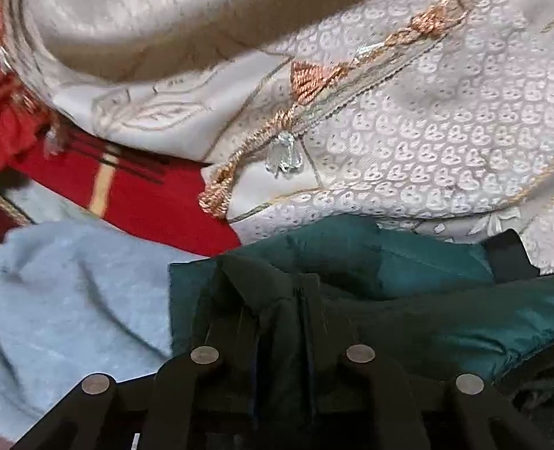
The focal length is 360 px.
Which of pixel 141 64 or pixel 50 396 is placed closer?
pixel 50 396

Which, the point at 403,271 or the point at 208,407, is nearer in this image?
the point at 208,407

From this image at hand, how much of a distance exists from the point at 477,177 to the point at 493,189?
0.042 feet

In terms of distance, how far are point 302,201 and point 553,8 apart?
0.21 meters

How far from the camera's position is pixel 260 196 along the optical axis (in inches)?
8.60

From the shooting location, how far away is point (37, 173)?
0.802ft

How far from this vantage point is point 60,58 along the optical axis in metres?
0.20

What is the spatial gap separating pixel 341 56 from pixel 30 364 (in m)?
0.27

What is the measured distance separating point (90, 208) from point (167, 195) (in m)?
0.07

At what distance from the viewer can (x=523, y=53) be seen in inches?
6.27

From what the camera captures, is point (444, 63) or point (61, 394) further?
point (444, 63)

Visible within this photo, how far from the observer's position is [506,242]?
20.2 centimetres

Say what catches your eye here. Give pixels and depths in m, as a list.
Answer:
- cream embroidered bedspread (399, 39): 0.188 m
- dark teal padded jacket (485, 316): 0.127 m
- light blue fleece garment (53, 316): 0.170 m

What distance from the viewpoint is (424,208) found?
194 mm

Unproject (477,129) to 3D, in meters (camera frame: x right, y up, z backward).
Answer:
(0.122, 0.056, -0.186)

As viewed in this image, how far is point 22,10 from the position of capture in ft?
0.57

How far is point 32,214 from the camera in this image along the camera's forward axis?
0.28 m

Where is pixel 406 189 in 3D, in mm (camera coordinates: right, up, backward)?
(76, 20, -196)
